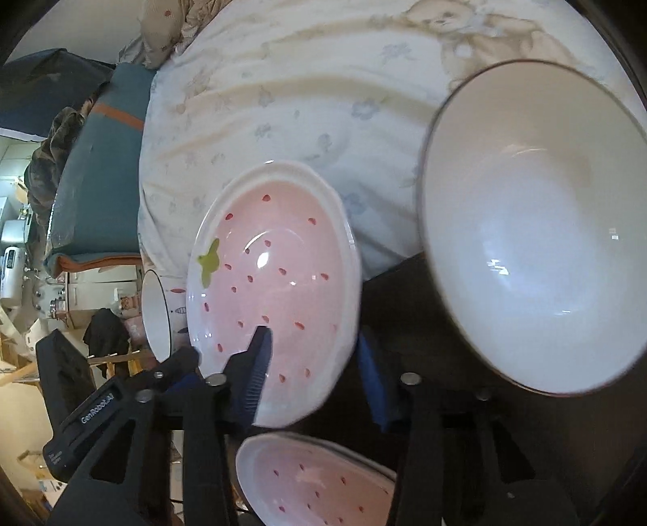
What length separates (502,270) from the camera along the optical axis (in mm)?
86

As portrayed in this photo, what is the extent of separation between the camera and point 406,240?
134mm

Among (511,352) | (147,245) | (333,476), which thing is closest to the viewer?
(511,352)

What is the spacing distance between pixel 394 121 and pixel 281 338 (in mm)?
172

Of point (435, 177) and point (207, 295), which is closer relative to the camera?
point (435, 177)

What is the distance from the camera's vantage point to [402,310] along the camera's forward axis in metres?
0.14

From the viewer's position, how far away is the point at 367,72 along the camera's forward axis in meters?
0.14

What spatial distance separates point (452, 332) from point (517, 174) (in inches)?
3.46

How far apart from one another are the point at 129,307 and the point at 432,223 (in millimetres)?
2390

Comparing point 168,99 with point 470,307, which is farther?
point 168,99

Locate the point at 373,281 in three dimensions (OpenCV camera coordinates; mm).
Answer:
(36, 7, 146)

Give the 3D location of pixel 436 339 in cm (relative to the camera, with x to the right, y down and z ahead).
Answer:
(6.7, 3.8, 12.1)

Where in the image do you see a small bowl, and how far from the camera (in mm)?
[158, 312], 285 mm

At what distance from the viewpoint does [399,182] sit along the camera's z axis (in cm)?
13.4

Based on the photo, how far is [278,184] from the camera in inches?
7.39

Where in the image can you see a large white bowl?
[534, 235]

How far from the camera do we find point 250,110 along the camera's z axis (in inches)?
8.55

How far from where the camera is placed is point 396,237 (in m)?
0.14

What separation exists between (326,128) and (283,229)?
0.279 feet
